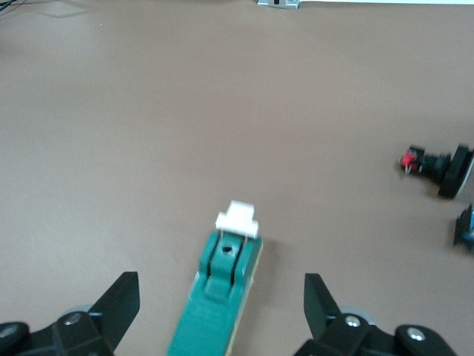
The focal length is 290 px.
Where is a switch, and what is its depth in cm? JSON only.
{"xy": [222, 304], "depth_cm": 23.6}
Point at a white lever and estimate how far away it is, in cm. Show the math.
Location: (238, 219)
Endpoints: (235, 233), (242, 202)
Apparent size = sqrt((242 - 235)^2 + (233 - 202)^2) = 32 px
True size: about 3.0 cm
Depth = focal length * true size / apparent size = 290 * 3.0 / 32 = 27.2 cm
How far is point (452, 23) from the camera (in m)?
0.479
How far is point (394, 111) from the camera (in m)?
0.381
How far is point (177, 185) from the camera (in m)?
0.347
